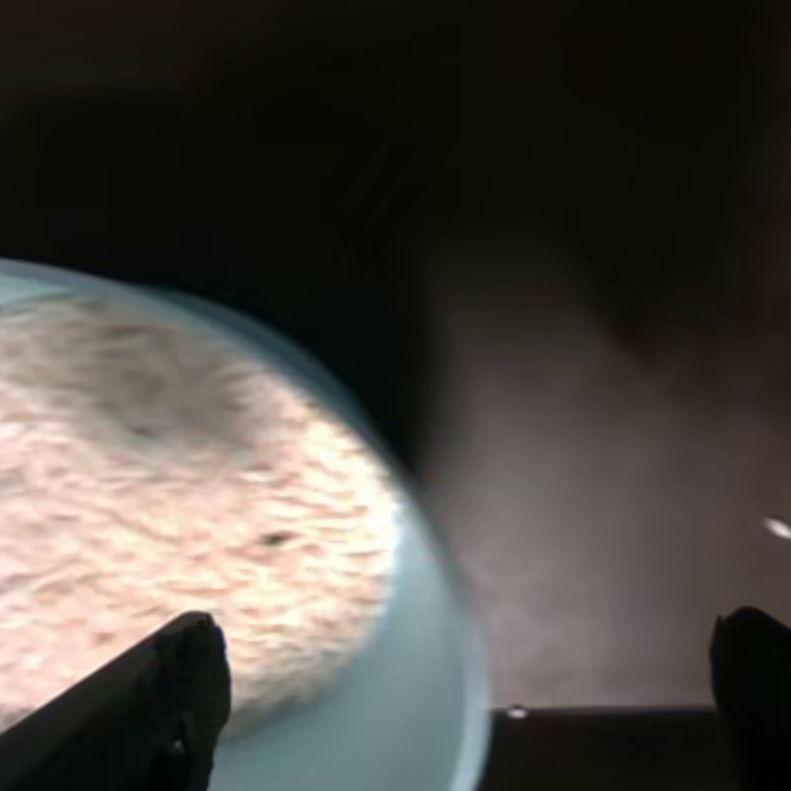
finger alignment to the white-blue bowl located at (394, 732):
left: 1 centimeter, down: 3 centimeters
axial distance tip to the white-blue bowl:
1 centimeter
